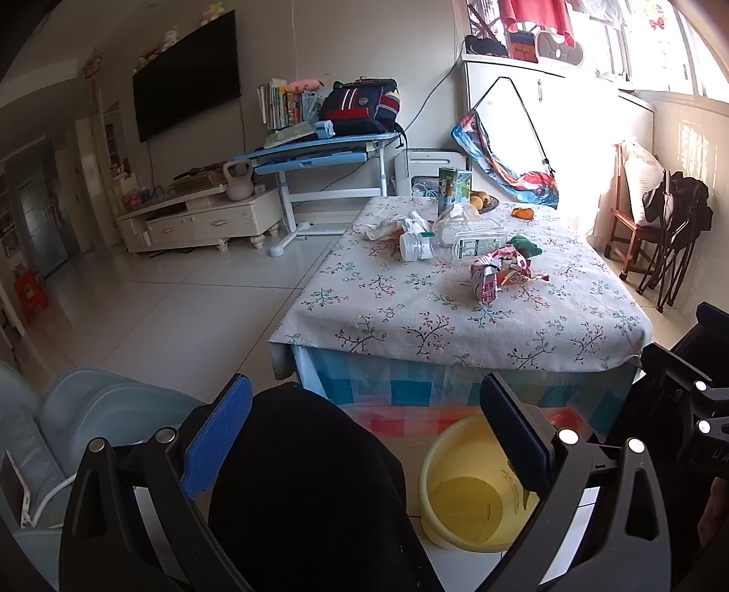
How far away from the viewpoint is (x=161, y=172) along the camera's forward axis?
1.843m

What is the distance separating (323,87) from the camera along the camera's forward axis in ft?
4.333

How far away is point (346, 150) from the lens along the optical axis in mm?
1143

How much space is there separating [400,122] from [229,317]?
1.338 m

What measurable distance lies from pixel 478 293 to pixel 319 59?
1696 mm

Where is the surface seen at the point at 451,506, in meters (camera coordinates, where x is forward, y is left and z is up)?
(0.433, -0.174, -0.421)

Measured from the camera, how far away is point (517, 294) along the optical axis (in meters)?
0.330

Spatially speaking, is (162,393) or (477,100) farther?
(477,100)

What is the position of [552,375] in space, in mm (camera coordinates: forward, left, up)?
(283, -230, -97)

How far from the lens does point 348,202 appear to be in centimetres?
168.8

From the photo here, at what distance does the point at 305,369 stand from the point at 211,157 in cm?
205.0

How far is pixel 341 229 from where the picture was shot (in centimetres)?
167.7

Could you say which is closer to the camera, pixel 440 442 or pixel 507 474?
pixel 440 442

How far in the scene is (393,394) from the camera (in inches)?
14.93

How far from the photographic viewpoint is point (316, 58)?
1.211 meters

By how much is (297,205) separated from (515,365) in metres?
1.719

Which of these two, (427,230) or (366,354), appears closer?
(366,354)
